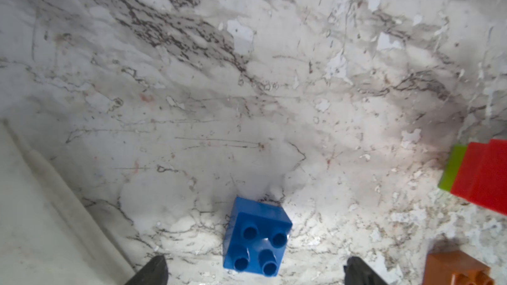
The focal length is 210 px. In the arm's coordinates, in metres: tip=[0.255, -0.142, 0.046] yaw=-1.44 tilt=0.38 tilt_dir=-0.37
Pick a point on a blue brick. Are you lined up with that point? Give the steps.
Blue brick: pixel (255, 244)
Spot straight below the gripper: (249, 245)
Error right in the image: about 0.003 m
Error up in the image: about 0.000 m
Image right, in the arm's axes = (cos(yaw), sin(yaw)) = (cos(-1.44), sin(-1.44)) = (0.130, -0.991)
Image up, in the arm's axes = (-sin(yaw), cos(yaw)) = (0.991, 0.130)
Move = error right * image right + error up * image up = 0.003 * (0.130, -0.991) + 0.000 * (0.991, 0.130) = (0.000, -0.003) m
Goal = tip + move = (0.255, -0.142) + (0.000, -0.003) = (0.255, -0.145) m
Distance to move = sqrt(0.000^2 + (-0.003)^2) = 0.003 m
Lined up (within 0.02 m)? 0.003 < 0.02, so yes
